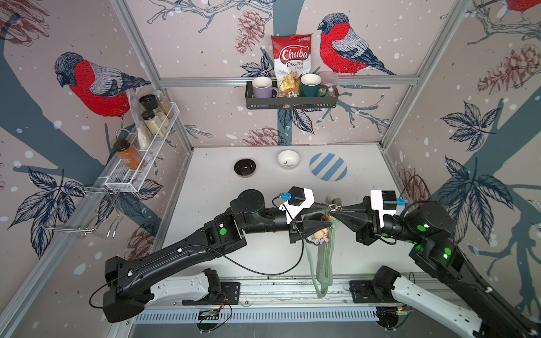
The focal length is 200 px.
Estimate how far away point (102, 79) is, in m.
0.681
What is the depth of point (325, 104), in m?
0.913
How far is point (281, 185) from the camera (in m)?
1.085
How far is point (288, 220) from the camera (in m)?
0.470
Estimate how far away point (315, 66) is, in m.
0.942
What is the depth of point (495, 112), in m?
0.638
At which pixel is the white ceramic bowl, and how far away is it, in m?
(288, 159), 1.137 m
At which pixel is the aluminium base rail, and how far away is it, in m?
(274, 300), 0.735 m
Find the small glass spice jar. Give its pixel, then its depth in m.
(163, 102), 0.854 m
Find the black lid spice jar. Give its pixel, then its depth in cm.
(149, 102), 78.4 cm
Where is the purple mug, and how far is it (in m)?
(262, 88), 0.821 m
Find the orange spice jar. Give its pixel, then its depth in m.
(131, 158), 0.682 m
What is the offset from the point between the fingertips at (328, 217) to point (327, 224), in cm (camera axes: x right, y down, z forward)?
-0.8, 1.2, -2.3
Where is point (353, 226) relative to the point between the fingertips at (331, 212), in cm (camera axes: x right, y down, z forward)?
5.3, 3.4, 0.1
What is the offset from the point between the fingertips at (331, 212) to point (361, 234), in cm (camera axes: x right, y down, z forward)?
6.6, 4.8, -1.2
